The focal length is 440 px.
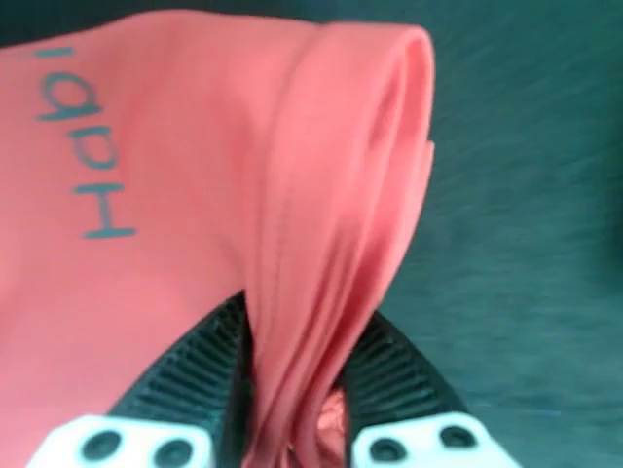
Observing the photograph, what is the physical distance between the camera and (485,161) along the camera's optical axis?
0.458 ft

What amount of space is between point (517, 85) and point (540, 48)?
0.012 metres

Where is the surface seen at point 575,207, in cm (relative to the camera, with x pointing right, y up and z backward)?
(8.2, 0.9, -14.2)

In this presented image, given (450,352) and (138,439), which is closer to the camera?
(138,439)

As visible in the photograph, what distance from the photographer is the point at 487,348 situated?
15.8 cm

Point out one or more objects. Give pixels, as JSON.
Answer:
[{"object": "red shirt", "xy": [174, 195]}]

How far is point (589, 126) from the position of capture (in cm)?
13.5

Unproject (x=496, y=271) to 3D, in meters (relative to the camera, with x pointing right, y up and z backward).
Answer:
(0.060, -0.013, -0.150)

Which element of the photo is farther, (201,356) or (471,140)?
(471,140)

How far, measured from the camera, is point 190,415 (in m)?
0.086

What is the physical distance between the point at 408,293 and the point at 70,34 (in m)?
0.136

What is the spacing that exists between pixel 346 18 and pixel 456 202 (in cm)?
6.6

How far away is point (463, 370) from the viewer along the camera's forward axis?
161 millimetres

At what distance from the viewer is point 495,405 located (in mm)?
165

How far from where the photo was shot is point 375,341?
10.8 centimetres

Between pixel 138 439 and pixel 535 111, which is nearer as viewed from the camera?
pixel 138 439

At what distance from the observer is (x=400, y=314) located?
15.6 centimetres
